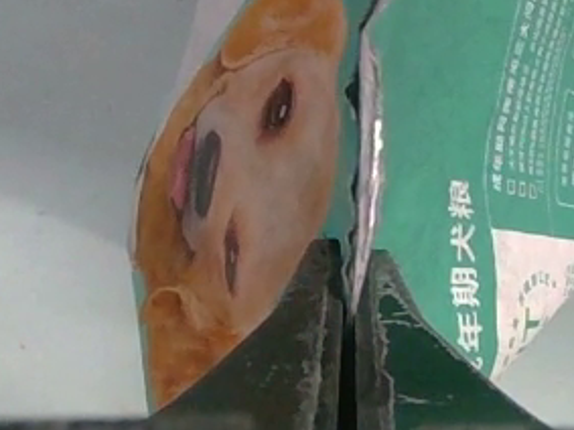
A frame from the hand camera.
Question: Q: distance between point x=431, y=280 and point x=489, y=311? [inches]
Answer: Roughly 1.2 inches.

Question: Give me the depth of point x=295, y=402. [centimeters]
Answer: Roughly 8.4 centimeters.

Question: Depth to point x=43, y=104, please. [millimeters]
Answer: Roughly 509 millimeters.

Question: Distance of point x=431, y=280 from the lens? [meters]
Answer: Roughly 0.175 meters.

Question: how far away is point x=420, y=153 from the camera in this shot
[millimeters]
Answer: Roughly 170 millimeters.

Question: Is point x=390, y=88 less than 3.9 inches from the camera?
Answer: No.

